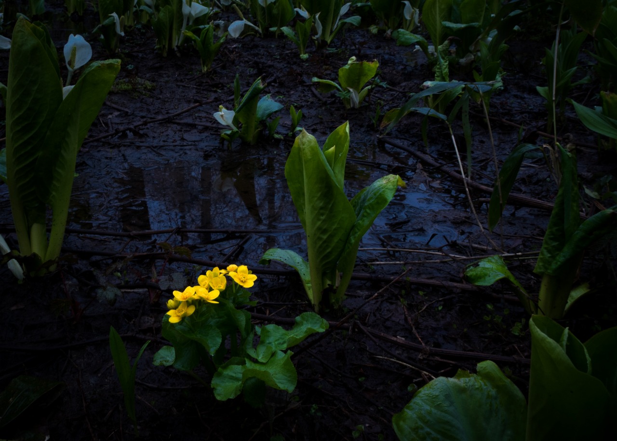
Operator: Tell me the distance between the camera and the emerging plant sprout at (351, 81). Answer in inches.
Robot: 59.1 inches
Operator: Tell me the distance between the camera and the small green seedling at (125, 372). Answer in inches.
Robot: 23.1 inches
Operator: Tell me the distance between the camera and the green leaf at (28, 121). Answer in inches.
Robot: 29.6 inches
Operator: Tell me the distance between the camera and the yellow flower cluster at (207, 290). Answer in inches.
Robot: 22.9 inches
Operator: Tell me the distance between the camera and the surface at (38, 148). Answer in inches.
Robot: 30.4 inches
